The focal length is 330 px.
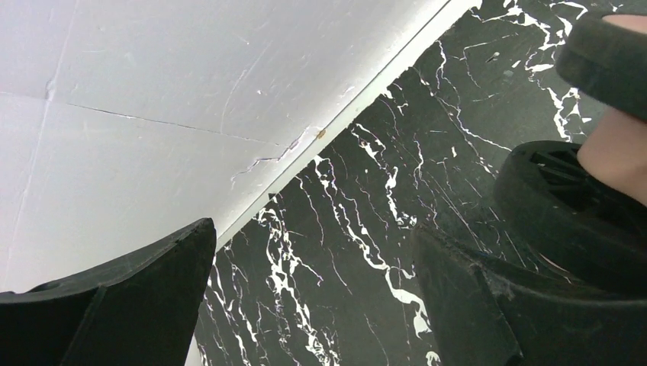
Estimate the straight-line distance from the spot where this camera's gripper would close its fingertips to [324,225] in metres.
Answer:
0.212

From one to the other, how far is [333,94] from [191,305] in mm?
256

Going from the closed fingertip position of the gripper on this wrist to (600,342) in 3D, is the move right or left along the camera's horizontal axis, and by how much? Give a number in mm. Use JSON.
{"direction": "right", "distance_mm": 48}

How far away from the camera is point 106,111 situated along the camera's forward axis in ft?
0.785

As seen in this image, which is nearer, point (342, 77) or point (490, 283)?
point (490, 283)

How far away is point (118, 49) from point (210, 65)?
0.060 metres

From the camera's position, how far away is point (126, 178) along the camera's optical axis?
0.311 m

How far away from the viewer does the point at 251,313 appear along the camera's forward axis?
17.37 inches

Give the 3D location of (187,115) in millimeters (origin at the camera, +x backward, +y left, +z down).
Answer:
(-277, 110, -60)

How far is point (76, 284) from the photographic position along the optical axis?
0.076 meters

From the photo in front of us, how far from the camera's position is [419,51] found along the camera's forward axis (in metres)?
0.288

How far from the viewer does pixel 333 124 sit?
35.0cm

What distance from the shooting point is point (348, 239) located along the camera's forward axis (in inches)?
13.34

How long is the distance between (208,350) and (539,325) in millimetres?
546

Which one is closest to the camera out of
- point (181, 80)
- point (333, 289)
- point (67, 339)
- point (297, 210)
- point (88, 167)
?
point (67, 339)

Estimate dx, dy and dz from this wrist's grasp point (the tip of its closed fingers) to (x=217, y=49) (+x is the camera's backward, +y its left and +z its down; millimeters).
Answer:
(-86, 69, -116)

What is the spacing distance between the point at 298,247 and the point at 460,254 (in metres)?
0.295

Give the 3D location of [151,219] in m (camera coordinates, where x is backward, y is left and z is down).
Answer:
(-0.392, 0.198, 0.039)

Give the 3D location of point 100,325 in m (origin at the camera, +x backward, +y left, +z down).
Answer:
(-0.071, 0.047, 0.030)

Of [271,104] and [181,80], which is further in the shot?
[271,104]

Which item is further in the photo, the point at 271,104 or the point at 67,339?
the point at 271,104

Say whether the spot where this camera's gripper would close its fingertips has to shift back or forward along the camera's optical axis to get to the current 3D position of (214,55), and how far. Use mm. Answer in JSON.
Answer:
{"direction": "forward", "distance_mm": 89}

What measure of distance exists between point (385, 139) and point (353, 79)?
0.217 feet

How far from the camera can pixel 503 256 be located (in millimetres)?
246

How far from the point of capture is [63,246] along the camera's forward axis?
1.180 ft

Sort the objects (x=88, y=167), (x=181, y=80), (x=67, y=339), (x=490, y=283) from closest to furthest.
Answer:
(x=67, y=339) → (x=490, y=283) → (x=181, y=80) → (x=88, y=167)

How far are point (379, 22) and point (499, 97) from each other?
0.379 feet
